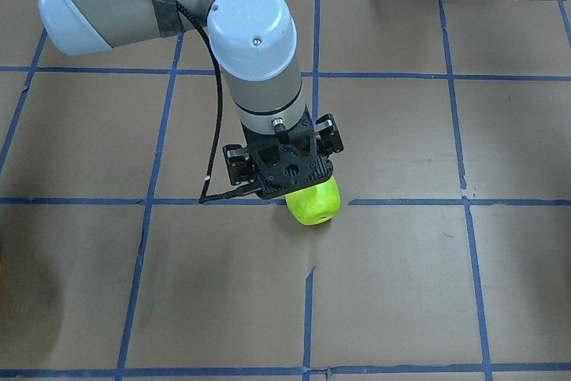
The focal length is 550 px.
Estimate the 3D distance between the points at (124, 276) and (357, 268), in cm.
33.4
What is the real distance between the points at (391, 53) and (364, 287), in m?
0.422
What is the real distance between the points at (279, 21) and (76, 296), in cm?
54.6
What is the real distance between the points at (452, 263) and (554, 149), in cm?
26.8
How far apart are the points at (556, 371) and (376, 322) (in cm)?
25.2
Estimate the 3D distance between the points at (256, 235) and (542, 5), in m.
0.703
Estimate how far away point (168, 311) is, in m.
0.765
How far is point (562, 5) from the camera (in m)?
1.084
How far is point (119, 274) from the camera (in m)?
0.786
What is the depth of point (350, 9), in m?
1.048
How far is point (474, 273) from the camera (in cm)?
80.9
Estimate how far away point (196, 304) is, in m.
0.771
